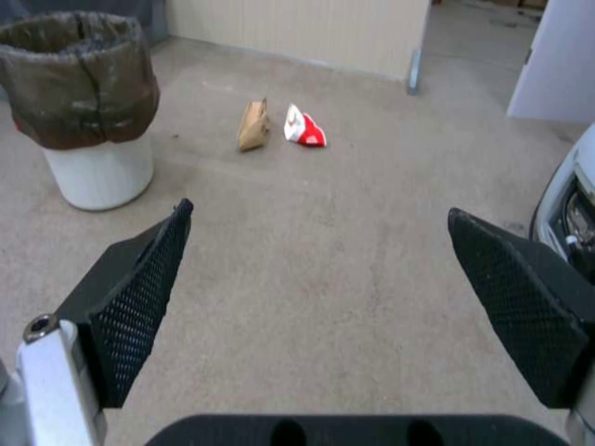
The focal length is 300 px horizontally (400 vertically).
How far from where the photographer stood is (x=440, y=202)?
2.601 feet

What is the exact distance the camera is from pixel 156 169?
31.25 inches

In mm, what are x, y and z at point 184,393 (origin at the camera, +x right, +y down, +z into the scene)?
(-164, 180, 435)

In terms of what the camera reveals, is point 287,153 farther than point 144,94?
Yes

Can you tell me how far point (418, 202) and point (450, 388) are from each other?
1.300 feet

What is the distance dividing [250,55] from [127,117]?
39.07 inches

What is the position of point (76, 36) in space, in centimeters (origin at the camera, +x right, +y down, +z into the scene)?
(-50.2, -32.1, 67.8)

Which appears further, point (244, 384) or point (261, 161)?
point (261, 161)

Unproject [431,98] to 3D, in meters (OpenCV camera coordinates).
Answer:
(0.567, -0.409, 1.290)

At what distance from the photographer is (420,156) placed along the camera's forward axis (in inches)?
37.39

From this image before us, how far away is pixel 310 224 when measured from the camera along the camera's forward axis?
0.694 meters

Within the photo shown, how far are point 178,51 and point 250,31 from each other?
34.7 centimetres

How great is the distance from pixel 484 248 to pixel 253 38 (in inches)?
61.77

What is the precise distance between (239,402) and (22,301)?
15.78 inches

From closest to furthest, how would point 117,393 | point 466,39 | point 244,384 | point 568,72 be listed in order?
1. point 117,393
2. point 244,384
3. point 568,72
4. point 466,39

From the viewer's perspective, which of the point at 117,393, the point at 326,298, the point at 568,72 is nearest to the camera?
the point at 117,393

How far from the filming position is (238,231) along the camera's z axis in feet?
2.181

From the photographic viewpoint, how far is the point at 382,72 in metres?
1.419

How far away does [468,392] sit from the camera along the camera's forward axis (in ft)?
1.524

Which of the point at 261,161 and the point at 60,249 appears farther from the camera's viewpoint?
the point at 261,161

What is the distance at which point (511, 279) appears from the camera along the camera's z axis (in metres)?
0.089

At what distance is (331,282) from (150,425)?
1.117ft

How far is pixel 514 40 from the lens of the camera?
7.295 ft
